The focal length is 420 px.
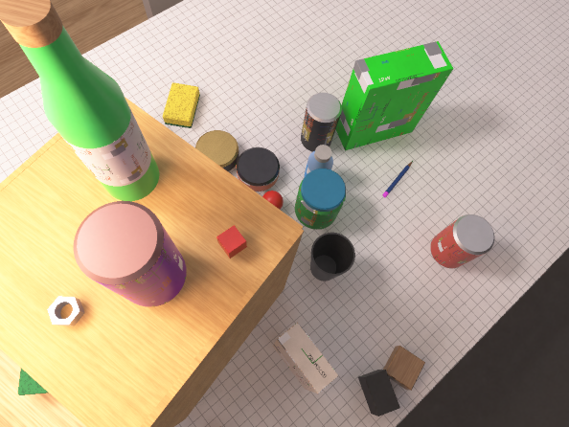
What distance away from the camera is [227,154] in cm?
83.5

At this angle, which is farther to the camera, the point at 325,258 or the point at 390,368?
the point at 325,258

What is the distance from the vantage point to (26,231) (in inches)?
17.31

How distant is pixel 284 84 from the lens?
37.16 inches

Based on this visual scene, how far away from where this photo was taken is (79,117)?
31.8 centimetres

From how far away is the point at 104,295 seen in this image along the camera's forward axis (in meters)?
0.422

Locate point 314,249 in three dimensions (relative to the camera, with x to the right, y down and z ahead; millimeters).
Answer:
(53, 63, 740)

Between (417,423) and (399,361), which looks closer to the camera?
(399,361)

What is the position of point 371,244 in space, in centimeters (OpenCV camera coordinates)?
(16.9, 6.1, 82.6)

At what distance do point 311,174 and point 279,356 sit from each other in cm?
32.5

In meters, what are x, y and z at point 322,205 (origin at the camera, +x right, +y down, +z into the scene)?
(0.065, -0.014, 0.732)

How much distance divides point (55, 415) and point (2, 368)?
0.276 feet

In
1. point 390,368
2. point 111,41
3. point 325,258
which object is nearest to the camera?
point 390,368

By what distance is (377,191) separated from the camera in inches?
34.15

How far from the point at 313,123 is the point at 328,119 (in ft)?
0.101

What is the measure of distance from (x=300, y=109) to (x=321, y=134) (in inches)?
5.30

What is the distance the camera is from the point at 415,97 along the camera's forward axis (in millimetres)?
777

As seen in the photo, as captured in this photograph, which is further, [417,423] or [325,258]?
[417,423]

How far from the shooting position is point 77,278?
1.398 feet

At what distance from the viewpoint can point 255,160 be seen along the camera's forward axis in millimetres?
835

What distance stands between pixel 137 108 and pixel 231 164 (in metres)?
0.347

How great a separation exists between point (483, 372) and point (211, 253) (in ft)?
3.374

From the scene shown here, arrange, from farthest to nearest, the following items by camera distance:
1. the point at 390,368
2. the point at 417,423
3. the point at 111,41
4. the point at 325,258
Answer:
the point at 417,423, the point at 111,41, the point at 325,258, the point at 390,368
